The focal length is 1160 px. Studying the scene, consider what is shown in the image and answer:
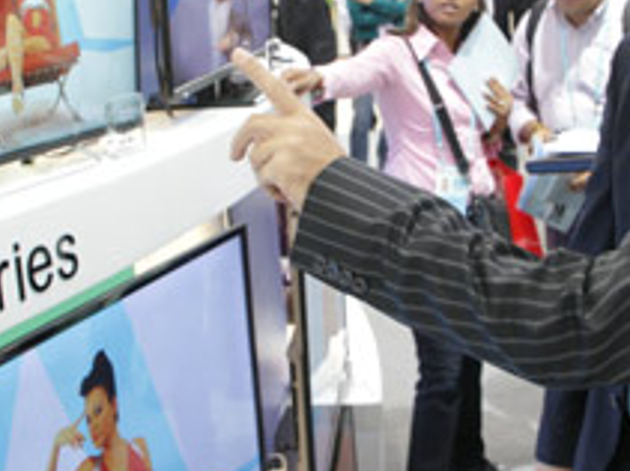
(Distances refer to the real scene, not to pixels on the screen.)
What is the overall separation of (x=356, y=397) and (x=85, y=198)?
1845 mm

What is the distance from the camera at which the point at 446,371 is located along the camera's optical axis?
11.2 ft

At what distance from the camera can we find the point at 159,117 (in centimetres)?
264

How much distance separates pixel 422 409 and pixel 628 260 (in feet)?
8.01

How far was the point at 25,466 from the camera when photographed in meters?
1.49

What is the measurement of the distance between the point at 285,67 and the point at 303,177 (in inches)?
72.2

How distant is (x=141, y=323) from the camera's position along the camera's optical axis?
1776 mm

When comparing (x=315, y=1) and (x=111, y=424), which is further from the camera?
(x=315, y=1)

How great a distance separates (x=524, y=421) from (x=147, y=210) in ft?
9.31

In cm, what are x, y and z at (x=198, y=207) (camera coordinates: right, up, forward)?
(-22, 5, 219)

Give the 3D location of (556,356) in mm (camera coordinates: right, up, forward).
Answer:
(224, -112, 1068)

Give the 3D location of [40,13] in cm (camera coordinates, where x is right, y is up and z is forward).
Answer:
(-43, 35, 184)

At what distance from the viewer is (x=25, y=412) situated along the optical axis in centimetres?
150

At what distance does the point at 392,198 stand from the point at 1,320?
0.66 meters

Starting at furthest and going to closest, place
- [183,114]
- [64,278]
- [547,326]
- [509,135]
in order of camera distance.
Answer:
[509,135] > [183,114] > [64,278] > [547,326]

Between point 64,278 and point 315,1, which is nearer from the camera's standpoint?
point 64,278

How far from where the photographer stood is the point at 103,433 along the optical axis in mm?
1690

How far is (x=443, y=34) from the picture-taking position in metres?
3.68

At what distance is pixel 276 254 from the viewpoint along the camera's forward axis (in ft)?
10.5

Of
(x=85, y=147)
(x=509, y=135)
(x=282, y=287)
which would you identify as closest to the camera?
(x=85, y=147)

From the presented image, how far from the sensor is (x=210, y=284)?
1973 mm

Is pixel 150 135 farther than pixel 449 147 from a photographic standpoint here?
No

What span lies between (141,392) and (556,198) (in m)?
1.59
